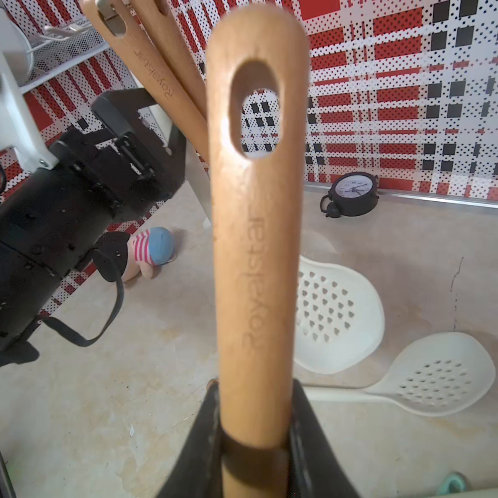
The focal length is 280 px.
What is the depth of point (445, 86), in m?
0.436
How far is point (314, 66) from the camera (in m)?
0.522
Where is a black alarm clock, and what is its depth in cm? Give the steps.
Position in the image: (352, 196)
Opposite edges: (347, 174), (351, 215)
Apparent span = sqrt((351 - 347)**2 + (215 - 174)**2) = 41 px
Physical span ~ 8.8 cm
Depth = focal length * physical span / apparent span = 280 * 8.8 / 41 = 60.1 cm
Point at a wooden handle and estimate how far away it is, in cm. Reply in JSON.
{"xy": [258, 47], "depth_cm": 4.9}
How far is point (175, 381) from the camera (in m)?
0.450
